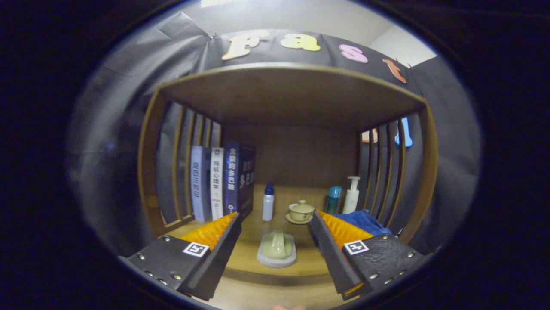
Of the blue cap near x=269, y=189 and the blue cloth near x=363, y=221, the one with the larger depth is the blue cap.
Relative to the camera, the point at x=167, y=175 sits at a depth of 0.472 m.
The range from the camera to the white pump bottle near x=352, y=194 is 0.396 m.
Measured from the camera, the wooden top board near x=292, y=92 is 0.241 m away.
The scene depth at the point at x=238, y=61 is 0.544 m.
